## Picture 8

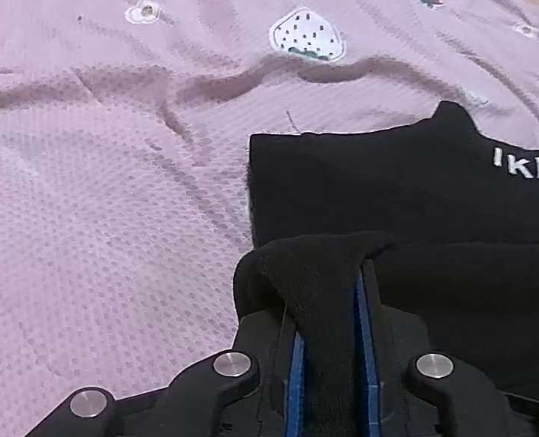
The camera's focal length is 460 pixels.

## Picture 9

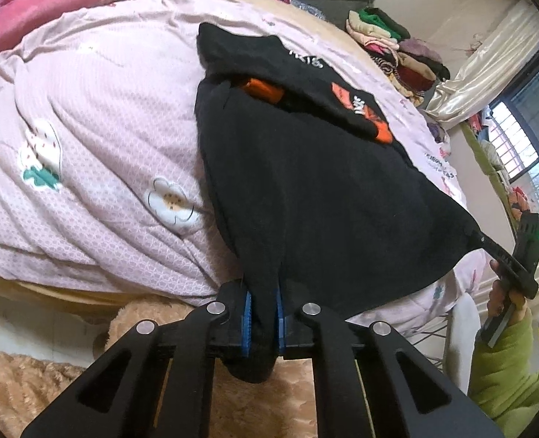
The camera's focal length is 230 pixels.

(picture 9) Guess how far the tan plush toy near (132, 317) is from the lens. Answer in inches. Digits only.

5.4

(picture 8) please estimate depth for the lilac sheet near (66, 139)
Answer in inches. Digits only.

9.9

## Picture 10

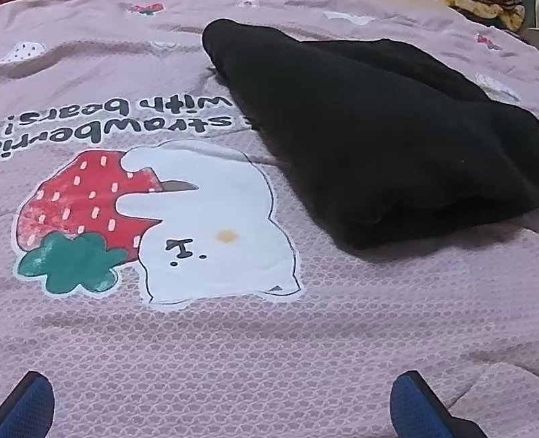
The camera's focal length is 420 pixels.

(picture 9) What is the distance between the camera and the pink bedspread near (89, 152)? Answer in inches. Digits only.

4.5

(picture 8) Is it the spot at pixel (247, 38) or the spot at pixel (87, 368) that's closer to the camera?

spot at pixel (87, 368)

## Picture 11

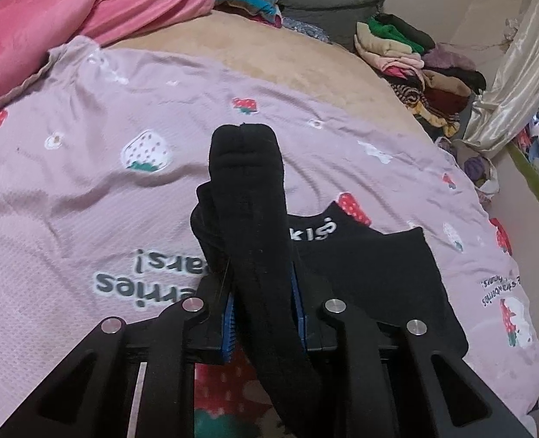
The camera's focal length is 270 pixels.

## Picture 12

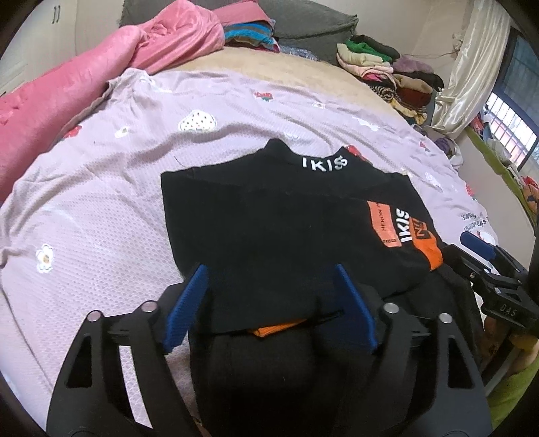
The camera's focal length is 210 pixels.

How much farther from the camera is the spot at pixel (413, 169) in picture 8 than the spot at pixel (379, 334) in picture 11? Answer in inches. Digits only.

8.2

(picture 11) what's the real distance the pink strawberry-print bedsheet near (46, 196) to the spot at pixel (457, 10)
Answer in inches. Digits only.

119.9

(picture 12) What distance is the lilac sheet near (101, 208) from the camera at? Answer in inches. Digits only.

6.7

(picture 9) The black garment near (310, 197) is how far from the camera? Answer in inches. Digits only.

7.7

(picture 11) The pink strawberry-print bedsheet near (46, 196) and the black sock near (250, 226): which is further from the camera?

pink strawberry-print bedsheet

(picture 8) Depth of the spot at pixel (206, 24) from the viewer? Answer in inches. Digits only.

13.8

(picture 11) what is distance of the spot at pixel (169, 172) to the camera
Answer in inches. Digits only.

10.6

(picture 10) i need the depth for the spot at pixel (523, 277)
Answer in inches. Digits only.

8.6

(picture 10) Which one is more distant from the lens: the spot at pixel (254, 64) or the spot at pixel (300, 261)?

spot at pixel (254, 64)

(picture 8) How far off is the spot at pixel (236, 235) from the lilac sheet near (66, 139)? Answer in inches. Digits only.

4.6

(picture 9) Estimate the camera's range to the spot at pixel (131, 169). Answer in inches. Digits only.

4.8

